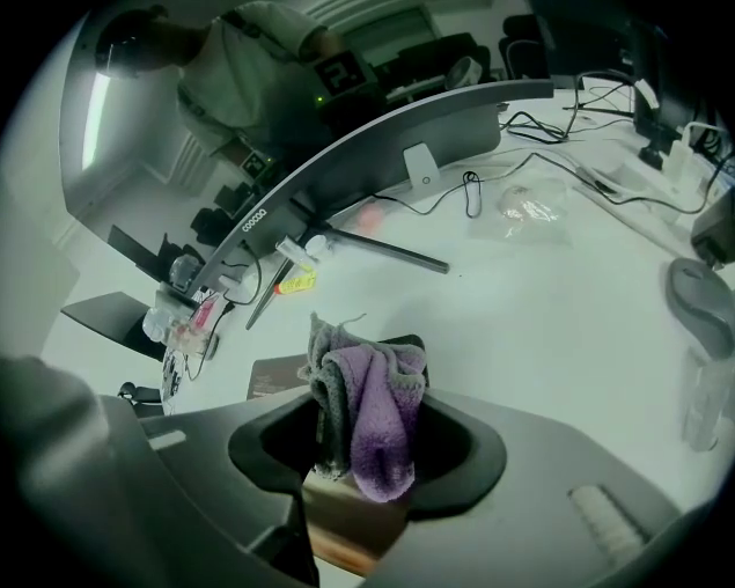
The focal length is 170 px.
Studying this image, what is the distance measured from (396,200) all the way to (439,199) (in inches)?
2.31

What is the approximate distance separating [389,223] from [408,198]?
5.0 centimetres

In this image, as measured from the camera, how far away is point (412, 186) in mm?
230

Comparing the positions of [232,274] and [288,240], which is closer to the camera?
[288,240]

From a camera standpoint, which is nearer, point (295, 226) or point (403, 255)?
point (403, 255)

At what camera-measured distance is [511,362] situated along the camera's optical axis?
87 mm

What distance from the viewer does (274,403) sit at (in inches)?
2.74

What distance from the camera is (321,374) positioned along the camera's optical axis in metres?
0.08

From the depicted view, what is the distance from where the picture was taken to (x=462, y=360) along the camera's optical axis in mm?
104

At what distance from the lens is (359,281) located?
0.633 feet

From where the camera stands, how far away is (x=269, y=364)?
0.20m

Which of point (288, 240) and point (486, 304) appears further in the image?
point (288, 240)

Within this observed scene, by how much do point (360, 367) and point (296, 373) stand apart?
0.12m

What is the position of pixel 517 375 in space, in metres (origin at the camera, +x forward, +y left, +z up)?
(0.081, -0.092, -0.049)

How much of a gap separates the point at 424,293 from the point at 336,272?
122mm

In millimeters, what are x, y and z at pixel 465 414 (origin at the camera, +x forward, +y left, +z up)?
(61, -43, -53)

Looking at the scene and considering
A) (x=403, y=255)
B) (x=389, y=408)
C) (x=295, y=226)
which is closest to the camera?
(x=389, y=408)

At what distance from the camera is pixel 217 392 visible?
24.9 cm

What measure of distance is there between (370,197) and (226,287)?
1.721ft

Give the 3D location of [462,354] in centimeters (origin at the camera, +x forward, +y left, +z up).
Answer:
(10.6, -6.4, -4.1)

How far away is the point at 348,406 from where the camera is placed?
7.8cm

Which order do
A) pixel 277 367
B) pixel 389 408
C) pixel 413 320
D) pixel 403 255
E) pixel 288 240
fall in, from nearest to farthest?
1. pixel 389 408
2. pixel 413 320
3. pixel 403 255
4. pixel 277 367
5. pixel 288 240

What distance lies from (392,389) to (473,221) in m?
0.17
